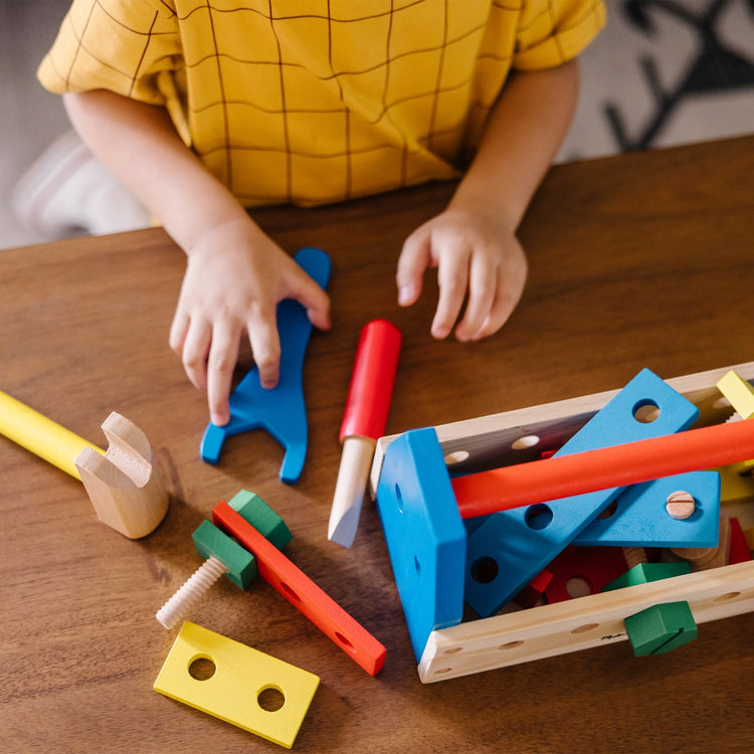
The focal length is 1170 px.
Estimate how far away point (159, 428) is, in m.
0.74
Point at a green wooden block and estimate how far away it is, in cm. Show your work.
Position in the image: (647, 574)
Opposite edges: (602, 587), (689, 565)
Size in pixels = sqrt((689 - 602)^2 + (587 - 565)^2) = 90 px
Real size: about 5.0 cm
Distance from the camera = focal length * real size / size in pixels = 1170 * 5.0 / 90 = 65.0 cm
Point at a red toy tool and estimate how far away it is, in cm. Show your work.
Position in the image: (364, 424)
Opposite edges: (340, 543), (384, 320)
Size in pixels = sqrt((384 - 340)^2 + (543 - 320)^2) = 227 px
Real size: about 14.2 cm
Distance from the camera = focal length * real size / size in pixels = 1170 * 14.2 / 227 = 73.2 cm
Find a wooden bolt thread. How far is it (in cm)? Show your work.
Position in the image: (191, 591)
Opposite edges: (161, 622), (219, 561)
Size in pixels = sqrt((219 - 161)^2 + (622 - 561)^2) = 84 px
Real size: about 4.8 cm
Distance from the camera = focal length * real size / size in pixels = 1170 * 4.8 / 84 = 66.9 cm
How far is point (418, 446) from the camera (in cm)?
59.1
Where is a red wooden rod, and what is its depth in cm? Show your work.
Position in the image: (303, 591)
Opposite edges: (214, 507), (381, 666)
Size in pixels = sqrt((381 - 214)^2 + (666 - 507)^2) = 231 px
Real size: about 13.0 cm
Distance from the camera = focal length * real size / size in pixels = 1170 * 13.0 / 231 = 65.8 cm
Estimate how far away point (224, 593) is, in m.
0.68
